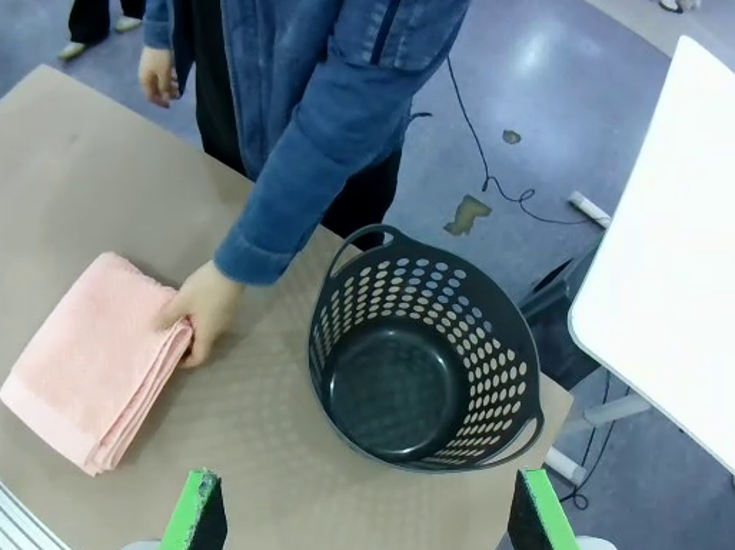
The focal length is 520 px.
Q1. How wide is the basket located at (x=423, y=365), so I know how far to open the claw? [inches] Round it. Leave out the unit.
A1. 10

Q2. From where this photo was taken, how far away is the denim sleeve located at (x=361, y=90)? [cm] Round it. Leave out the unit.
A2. 47

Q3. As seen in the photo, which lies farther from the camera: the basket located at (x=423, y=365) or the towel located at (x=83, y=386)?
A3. basket

